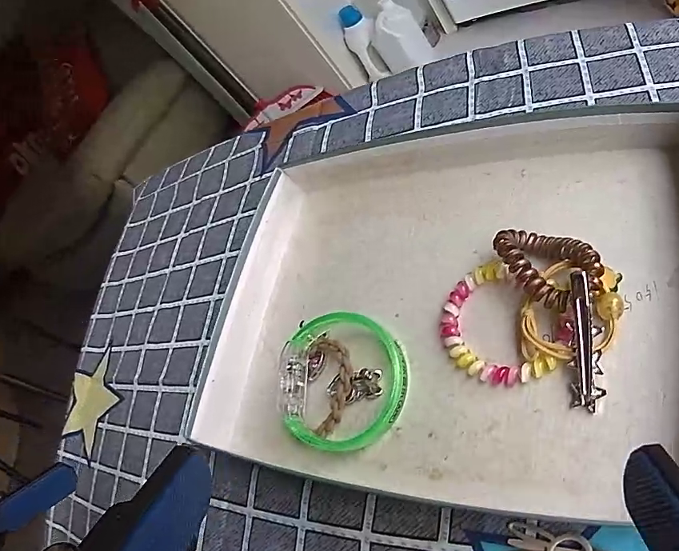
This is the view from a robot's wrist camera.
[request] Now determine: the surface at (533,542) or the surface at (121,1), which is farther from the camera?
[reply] surface at (121,1)
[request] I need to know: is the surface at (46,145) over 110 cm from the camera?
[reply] Yes.
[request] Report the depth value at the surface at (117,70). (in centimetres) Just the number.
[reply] 143.5
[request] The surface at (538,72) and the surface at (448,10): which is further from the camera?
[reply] surface at (448,10)
